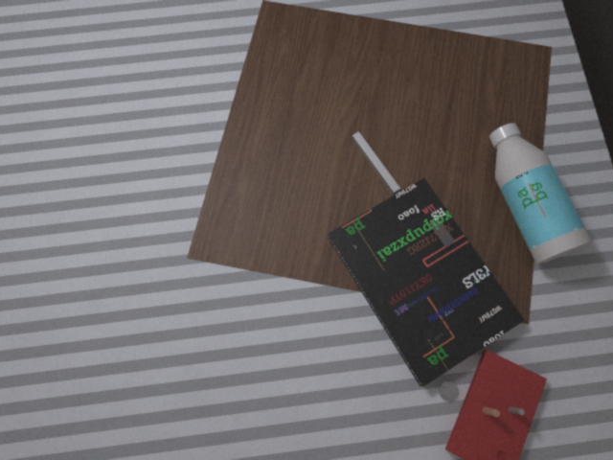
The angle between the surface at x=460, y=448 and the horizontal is 0 degrees.
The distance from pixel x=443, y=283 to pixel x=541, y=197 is 0.13 m.
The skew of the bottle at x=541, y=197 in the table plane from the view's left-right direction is 72 degrees.
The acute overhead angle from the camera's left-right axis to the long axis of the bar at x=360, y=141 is 58 degrees.
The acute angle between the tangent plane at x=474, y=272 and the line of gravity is 90 degrees.
